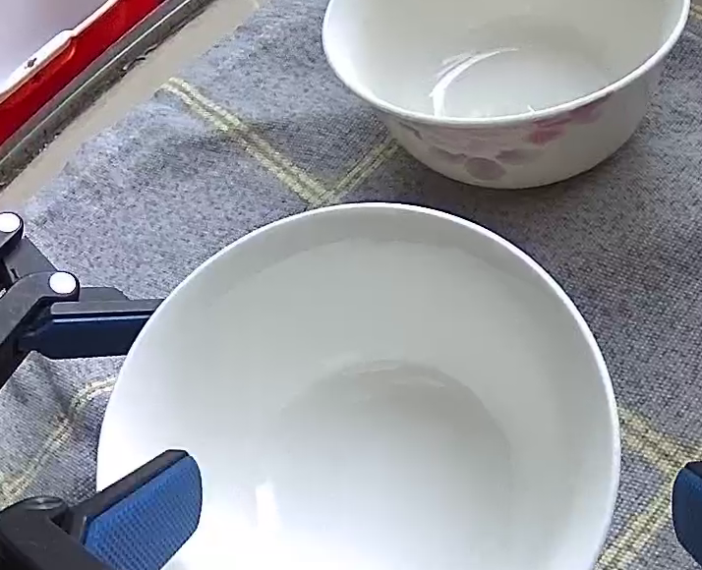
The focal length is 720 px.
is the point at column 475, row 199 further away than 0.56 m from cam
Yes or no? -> no
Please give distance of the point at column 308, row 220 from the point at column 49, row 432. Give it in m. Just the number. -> 0.128
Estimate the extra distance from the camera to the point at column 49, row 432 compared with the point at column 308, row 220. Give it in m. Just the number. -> 0.060
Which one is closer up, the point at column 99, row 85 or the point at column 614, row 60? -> point at column 614, row 60
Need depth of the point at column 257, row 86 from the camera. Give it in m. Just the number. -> 0.291
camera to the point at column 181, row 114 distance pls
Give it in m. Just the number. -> 0.294
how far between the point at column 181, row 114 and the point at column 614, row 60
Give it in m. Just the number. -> 0.172
